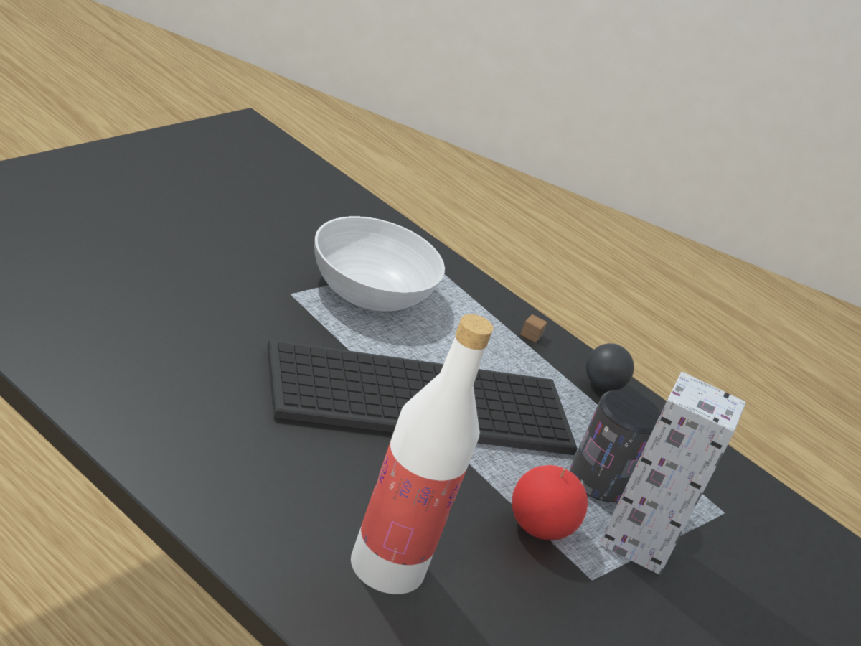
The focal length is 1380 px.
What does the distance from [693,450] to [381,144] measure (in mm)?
2840

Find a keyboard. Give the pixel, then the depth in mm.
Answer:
(396, 380), 1608 mm

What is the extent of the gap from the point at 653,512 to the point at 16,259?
2.585 feet

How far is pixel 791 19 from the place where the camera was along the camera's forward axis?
3.812 metres

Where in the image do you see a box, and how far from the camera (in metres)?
[672,472], 1.422 metres

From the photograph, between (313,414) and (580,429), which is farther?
(580,429)

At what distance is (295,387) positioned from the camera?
1.544m

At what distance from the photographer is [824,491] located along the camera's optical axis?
3.298 metres

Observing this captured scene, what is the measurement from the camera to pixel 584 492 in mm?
1460

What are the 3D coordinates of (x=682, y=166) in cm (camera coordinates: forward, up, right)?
(409.8, 46.4, 74.7)

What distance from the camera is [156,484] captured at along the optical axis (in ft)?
4.525

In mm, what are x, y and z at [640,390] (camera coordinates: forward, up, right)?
(1771, -87, 269)

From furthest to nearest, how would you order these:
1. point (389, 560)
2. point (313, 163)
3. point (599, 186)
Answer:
point (599, 186)
point (313, 163)
point (389, 560)

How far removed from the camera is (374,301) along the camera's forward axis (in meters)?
1.693

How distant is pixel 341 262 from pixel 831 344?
8.059 ft

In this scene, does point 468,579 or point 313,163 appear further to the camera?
point 313,163

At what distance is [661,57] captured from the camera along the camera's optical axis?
3.962 meters

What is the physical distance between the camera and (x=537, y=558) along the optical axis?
1.451 meters

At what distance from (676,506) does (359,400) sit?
0.371 meters
